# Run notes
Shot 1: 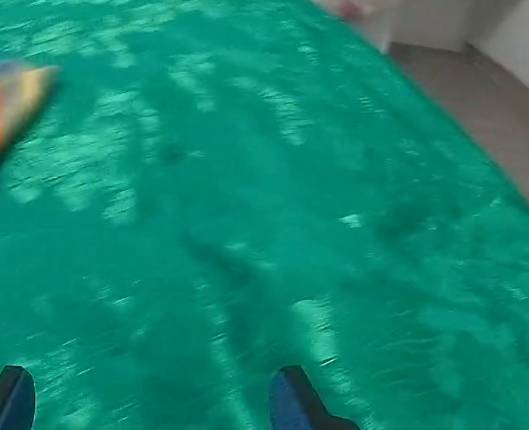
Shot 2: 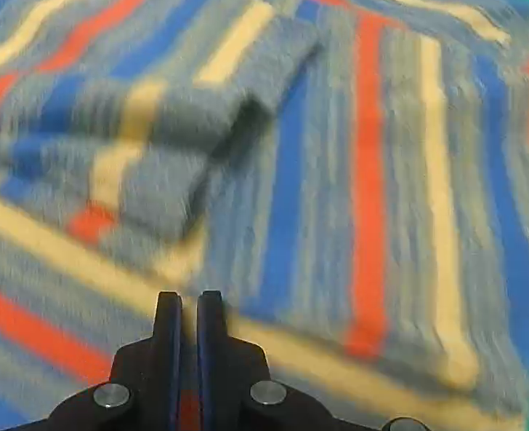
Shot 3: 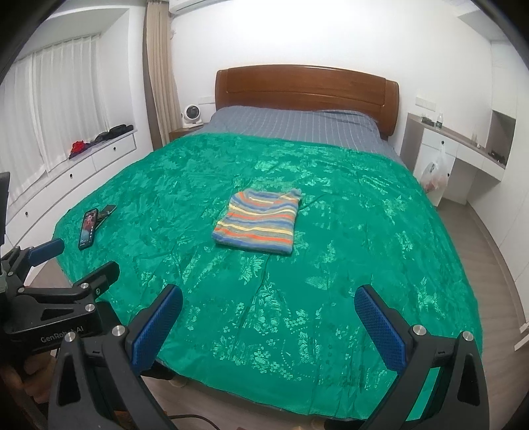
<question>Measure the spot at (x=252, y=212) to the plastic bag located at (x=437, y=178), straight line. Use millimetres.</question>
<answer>1592 millimeters</answer>
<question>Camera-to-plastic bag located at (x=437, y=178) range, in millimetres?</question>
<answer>1187 millimeters</answer>
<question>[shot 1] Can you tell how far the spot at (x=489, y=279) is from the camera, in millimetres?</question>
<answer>187 millimeters</answer>
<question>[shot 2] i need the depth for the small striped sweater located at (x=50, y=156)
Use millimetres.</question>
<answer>134 millimeters</answer>
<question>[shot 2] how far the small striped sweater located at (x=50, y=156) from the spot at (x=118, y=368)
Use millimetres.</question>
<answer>81 millimeters</answer>
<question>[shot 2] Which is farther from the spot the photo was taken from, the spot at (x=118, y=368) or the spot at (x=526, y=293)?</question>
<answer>the spot at (x=526, y=293)</answer>
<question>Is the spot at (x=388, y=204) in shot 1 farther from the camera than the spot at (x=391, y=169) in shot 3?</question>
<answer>no</answer>
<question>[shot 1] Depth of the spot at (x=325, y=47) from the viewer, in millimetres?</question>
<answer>378 millimeters</answer>
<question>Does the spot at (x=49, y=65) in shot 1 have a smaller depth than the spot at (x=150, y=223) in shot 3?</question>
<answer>yes</answer>
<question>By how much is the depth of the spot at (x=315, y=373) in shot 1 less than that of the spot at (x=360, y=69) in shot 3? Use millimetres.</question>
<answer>1107 millimeters</answer>
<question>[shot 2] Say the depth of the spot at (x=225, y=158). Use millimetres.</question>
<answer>143 millimeters</answer>
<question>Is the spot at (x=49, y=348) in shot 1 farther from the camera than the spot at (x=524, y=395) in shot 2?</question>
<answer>yes</answer>
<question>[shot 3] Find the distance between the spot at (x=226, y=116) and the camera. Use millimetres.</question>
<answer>1554 millimeters</answer>
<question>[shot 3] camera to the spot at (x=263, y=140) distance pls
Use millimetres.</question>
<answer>1119 millimeters</answer>
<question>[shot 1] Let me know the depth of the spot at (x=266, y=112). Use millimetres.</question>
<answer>271 millimeters</answer>
